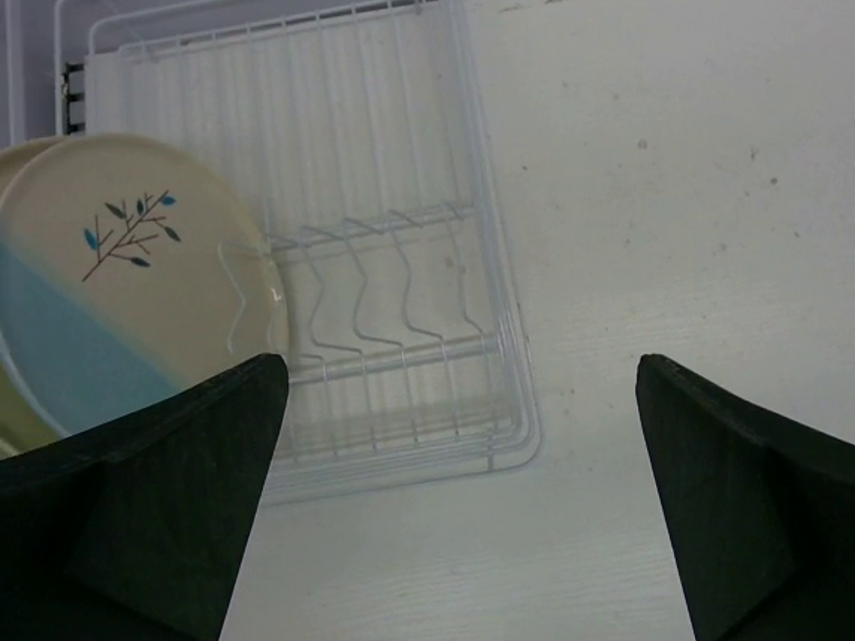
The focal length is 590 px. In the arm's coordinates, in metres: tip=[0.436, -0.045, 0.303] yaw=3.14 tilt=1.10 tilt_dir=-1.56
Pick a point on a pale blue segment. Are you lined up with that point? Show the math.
Pale blue segment: at (78, 345)
Where the gripper would land if lowered straight down: (487, 406)
Gap right in the image ~ -0.202 m
Gap up in the image ~ 0.026 m
Image right, in the arm's axes = (cos(yaw), sin(yaw)) = (cos(3.14), sin(3.14)) = (-1.000, 0.002)
Image up, in the arm's axes = (-sin(yaw), cos(yaw)) = (-0.002, -1.000)
Move = gap right * image right + gap up * image up = -0.202 * (-1.000, 0.002) + 0.026 * (-0.002, -1.000) = (0.202, -0.026) m
Goal = tip + move = (0.436, -0.045) + (0.202, -0.026) = (0.638, -0.071) m
Distance to move = sqrt(0.202**2 + (-0.026)**2) = 0.204 m
Lined up (within 0.02 m)? 0.204 >= 0.02, so no
